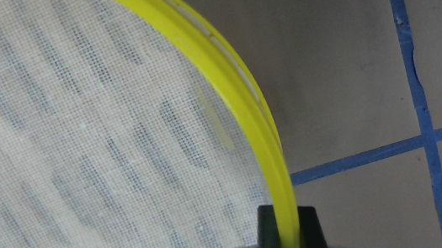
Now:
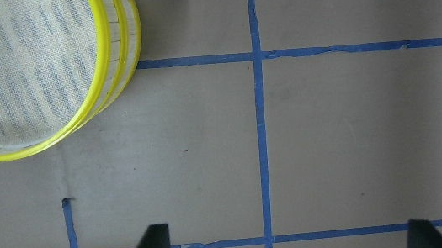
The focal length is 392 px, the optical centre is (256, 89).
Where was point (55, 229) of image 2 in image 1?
out of view
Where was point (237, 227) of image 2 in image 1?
out of view
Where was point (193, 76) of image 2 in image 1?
[337, 188]
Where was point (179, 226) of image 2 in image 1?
out of view
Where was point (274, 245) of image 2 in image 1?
out of view
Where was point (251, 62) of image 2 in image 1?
[421, 149]
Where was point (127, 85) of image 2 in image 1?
hidden
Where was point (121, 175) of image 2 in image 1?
out of view
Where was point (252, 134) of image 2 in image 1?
out of view
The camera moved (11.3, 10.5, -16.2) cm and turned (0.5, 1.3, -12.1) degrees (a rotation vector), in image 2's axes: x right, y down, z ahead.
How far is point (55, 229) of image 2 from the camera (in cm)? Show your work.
In image 1: out of view, so can't triangulate
Depth by eye ≈ 48.7 cm
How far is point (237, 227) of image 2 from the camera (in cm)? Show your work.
In image 1: out of view, so can't triangulate
Depth by eye ≈ 50.0 cm
